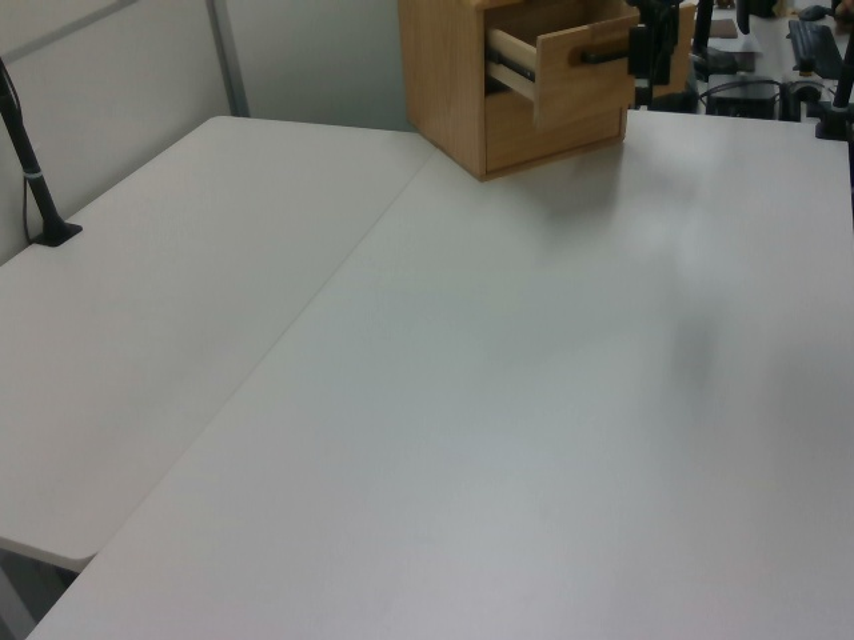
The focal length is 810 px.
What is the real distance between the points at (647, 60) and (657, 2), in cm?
6.9
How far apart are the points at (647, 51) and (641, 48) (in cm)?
0.9
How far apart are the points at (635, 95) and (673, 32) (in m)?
0.100
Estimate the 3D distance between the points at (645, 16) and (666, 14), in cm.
5.2
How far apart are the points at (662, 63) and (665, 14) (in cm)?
8.1
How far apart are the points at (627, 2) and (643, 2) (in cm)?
2.6
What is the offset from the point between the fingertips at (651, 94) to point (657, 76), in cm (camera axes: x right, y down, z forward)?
1.4, -3.0, 2.5
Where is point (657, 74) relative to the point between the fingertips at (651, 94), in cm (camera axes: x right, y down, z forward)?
1.4, -3.4, 2.3
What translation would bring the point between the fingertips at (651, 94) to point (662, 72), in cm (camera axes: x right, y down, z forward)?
2.0, -3.4, 1.9
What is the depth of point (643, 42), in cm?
97.8
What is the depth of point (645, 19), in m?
0.994
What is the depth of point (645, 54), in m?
0.984
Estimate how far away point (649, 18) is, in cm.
99.1
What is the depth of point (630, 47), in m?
0.988
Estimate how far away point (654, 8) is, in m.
0.984
